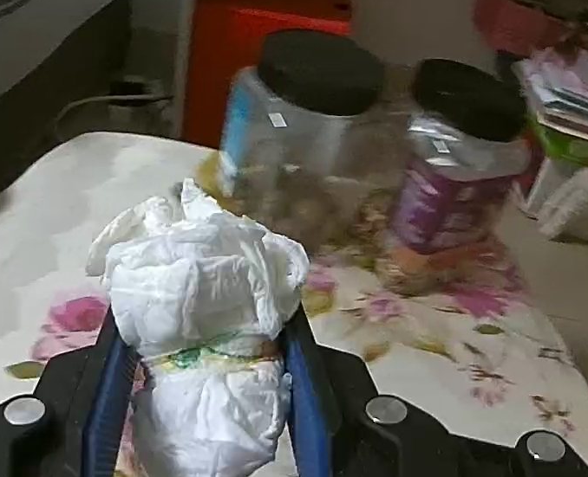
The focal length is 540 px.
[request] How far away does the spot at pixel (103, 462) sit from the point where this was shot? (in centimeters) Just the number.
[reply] 7.5
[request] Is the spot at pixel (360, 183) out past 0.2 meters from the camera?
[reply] Yes
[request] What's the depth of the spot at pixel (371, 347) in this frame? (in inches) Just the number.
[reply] 14.8
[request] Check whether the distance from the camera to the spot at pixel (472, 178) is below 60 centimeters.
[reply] Yes
